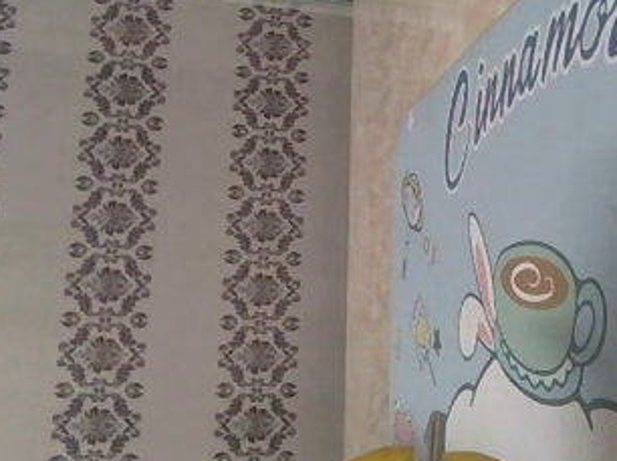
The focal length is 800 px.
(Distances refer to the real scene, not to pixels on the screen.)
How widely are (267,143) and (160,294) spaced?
0.170m

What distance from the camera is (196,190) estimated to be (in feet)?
2.469

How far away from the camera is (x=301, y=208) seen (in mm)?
761

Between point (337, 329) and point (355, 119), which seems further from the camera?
point (337, 329)

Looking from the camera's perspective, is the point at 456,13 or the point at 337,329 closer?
the point at 456,13

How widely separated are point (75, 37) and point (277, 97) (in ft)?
0.623

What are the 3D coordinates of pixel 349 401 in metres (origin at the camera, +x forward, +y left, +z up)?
(0.652, -0.035, -0.138)

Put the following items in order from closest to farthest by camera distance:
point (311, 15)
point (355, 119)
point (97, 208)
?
point (355, 119), point (97, 208), point (311, 15)

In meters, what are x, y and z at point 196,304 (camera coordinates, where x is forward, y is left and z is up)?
(0.737, 0.097, -0.066)

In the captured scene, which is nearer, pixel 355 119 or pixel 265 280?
pixel 355 119

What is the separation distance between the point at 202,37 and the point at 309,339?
1.001ft

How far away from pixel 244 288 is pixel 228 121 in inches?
6.25

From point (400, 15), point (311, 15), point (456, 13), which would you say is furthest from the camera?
point (311, 15)

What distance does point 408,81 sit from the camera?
1.677ft

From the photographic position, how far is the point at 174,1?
2.546 feet

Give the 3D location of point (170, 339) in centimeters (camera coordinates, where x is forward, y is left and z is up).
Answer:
(72.9, 11.9, -9.5)

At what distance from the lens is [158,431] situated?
716mm

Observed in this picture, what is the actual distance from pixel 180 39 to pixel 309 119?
0.143m

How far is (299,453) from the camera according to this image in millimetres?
725

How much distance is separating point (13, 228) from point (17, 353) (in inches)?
4.19

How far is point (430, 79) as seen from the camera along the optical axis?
454mm

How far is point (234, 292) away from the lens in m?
0.742

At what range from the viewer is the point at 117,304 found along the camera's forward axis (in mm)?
728
